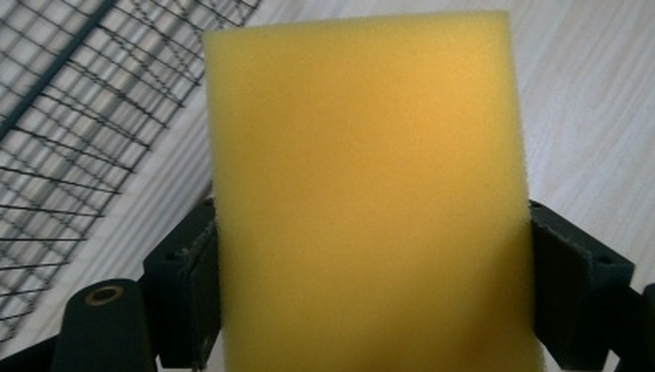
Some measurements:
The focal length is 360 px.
Of pixel (506, 175) and pixel (128, 137), the lower depth value goes to pixel (506, 175).
From the viewpoint of this photo, the yellow sponge at (368, 210) is 7 cm away.
distance from pixel (506, 175) to the yellow sponge at (368, 210) is roughly 3 cm
The estimated depth of pixel (63, 293) from the camera is 17 cm.
From the camera's viewpoint, the farther of pixel (115, 254) and pixel (534, 258) is pixel (115, 254).
The actual distance between pixel (115, 254) and pixel (382, 234) is close to 16 cm.
The camera's distance to pixel (382, 234) comes out to 7 cm.
Measured from the camera, pixel (201, 228) is 8 cm away.
